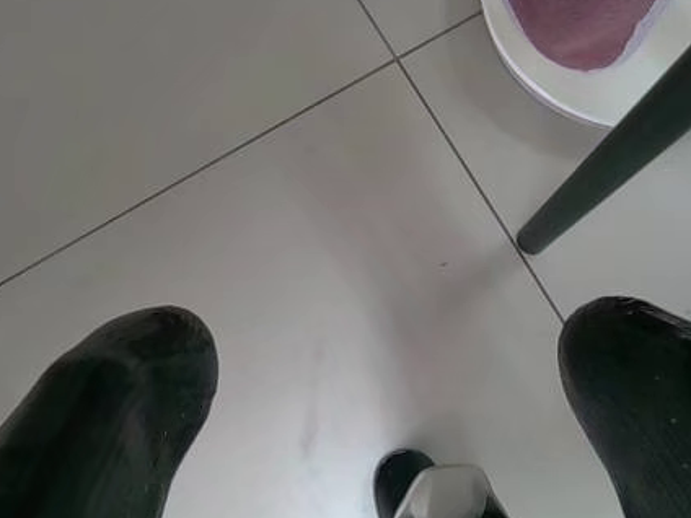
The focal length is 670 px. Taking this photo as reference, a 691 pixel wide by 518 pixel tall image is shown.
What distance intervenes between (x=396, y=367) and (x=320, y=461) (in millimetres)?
119

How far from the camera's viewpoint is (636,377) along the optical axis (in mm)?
82

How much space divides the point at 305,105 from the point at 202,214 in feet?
0.52

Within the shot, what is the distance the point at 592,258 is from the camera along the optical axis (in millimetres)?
664

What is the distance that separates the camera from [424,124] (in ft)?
2.31

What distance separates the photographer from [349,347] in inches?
26.01

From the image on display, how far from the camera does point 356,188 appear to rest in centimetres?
69.4

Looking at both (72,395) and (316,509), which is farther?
(316,509)

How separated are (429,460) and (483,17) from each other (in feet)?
1.50

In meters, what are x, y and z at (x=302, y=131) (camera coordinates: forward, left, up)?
(0.711, 0.046, 0.135)

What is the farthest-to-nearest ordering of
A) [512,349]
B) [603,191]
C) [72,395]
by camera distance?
[512,349] → [603,191] → [72,395]

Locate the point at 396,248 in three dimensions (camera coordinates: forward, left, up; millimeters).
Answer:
(679, -52, 10)

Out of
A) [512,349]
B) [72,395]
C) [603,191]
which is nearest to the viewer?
[72,395]

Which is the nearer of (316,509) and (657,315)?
(657,315)

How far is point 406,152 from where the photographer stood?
699mm

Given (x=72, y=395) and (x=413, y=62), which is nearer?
(x=72, y=395)

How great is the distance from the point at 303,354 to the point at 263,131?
0.24m

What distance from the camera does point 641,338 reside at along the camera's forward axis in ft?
0.27

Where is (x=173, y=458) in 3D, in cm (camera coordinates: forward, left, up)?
(8.5, 2.2, -2.6)

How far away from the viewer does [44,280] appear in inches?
27.43

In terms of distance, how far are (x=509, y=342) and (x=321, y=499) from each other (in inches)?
9.37

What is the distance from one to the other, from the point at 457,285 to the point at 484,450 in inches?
6.38

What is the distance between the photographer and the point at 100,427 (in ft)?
0.22
